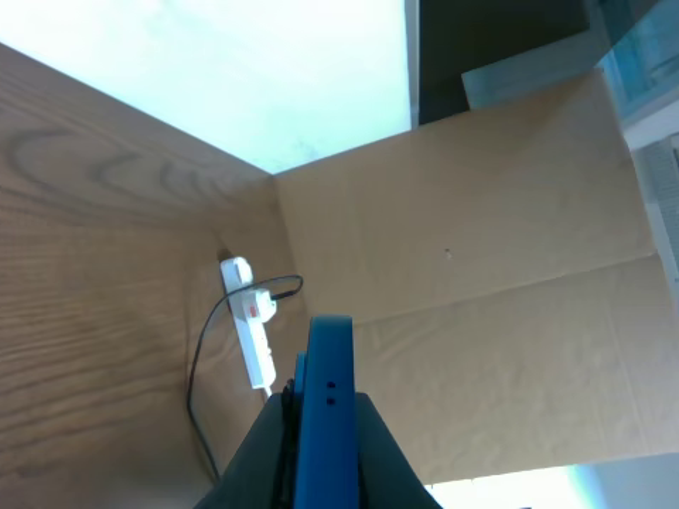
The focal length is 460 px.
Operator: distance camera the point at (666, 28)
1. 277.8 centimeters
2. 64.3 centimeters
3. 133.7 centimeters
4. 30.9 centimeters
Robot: 1
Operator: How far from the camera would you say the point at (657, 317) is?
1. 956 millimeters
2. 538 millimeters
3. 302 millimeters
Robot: 1
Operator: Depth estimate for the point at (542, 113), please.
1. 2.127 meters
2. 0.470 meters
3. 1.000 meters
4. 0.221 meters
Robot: 3
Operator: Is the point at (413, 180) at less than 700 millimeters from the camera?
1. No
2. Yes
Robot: 1
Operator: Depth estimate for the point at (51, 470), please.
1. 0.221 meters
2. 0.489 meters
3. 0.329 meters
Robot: 3
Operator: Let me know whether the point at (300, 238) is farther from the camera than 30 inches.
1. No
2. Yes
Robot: 2
